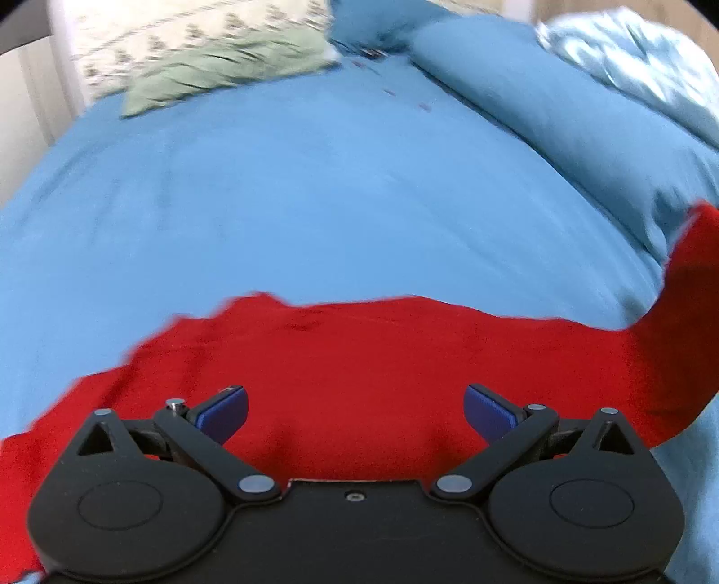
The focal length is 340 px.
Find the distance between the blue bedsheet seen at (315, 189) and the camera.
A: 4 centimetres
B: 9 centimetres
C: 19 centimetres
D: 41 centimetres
D
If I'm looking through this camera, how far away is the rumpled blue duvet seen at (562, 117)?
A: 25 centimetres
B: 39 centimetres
B
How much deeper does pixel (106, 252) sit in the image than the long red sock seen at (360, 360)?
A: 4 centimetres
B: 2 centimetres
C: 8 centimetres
C
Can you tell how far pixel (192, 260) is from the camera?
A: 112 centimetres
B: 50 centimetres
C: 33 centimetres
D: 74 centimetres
C
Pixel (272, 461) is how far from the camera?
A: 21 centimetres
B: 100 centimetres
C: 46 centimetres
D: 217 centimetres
A
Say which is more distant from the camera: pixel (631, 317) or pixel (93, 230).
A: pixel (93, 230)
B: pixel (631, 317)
A
